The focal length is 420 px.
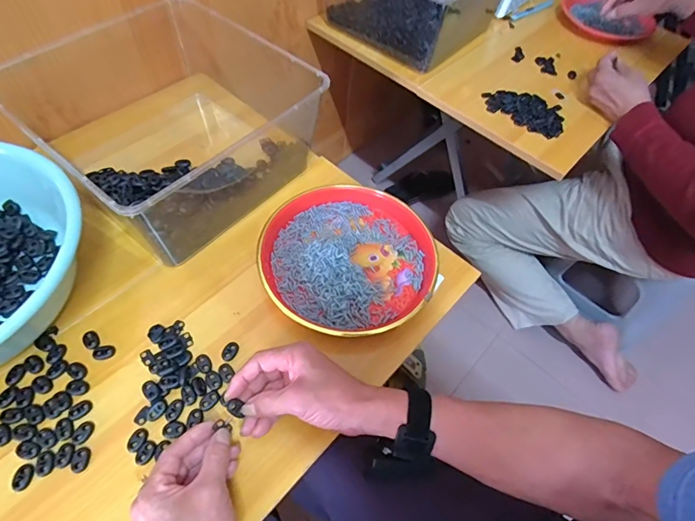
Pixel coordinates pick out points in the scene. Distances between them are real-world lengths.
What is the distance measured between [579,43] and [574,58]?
0.059m

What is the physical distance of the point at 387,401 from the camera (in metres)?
0.383

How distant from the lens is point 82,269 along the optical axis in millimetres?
498

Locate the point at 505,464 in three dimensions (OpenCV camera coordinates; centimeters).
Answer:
(13.8, 17.8, 36.6)

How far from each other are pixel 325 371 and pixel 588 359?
2.601 feet

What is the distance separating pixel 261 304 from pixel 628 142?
0.609 m

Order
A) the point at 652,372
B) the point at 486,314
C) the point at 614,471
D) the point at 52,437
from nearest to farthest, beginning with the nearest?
the point at 614,471 < the point at 52,437 < the point at 486,314 < the point at 652,372

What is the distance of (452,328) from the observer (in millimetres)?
1000

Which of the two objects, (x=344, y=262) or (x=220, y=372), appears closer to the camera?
(x=220, y=372)

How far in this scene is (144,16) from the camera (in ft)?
1.914

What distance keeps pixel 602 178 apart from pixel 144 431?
0.835 meters

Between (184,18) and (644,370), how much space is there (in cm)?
134.0

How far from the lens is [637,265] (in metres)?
0.760

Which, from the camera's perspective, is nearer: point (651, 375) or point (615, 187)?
point (615, 187)

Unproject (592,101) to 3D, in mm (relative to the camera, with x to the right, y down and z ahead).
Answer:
(417, -272, 719)

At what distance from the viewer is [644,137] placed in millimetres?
612

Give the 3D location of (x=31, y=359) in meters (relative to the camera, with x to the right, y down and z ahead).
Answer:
(-0.328, 0.103, 0.438)

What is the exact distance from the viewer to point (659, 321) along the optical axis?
1.107 metres

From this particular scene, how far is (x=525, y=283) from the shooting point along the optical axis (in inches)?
36.40

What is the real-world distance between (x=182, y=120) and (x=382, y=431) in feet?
1.778

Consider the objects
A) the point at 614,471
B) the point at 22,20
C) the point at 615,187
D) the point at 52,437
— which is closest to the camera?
the point at 614,471

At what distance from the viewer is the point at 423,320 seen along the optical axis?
1.691 ft

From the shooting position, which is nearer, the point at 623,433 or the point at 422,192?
the point at 623,433
